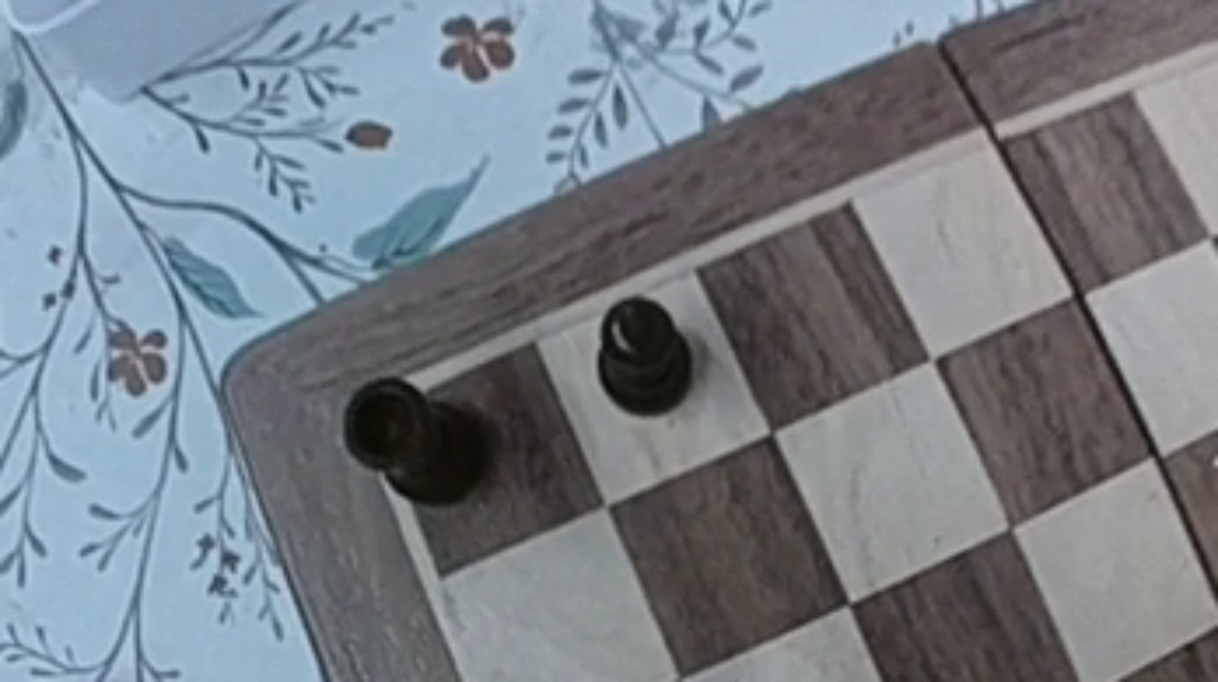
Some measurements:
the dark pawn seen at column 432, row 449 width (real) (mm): 13
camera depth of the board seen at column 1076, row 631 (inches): 7
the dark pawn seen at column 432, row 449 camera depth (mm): 175
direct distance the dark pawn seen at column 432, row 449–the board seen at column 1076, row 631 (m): 0.11
